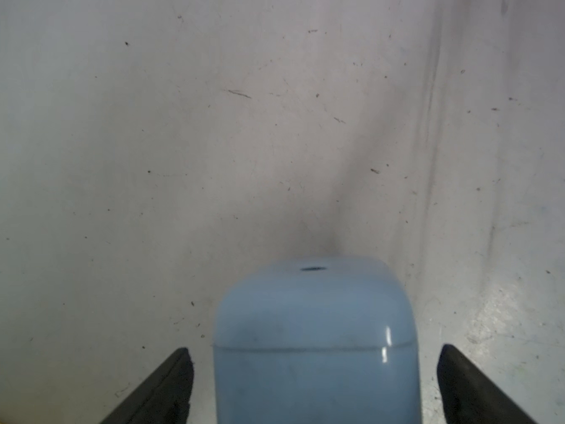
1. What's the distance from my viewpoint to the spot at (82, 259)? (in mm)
About 170 millimeters from the camera.
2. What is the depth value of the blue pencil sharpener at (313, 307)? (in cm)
It's 6.6 centimeters away.
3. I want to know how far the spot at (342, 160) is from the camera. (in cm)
Depth: 14.3 centimeters.
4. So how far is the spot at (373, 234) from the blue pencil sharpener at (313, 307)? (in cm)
Somewhere around 8.4 centimeters.
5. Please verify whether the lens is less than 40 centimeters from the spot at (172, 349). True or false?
True
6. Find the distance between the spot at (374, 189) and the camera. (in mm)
Close to 140 millimeters.
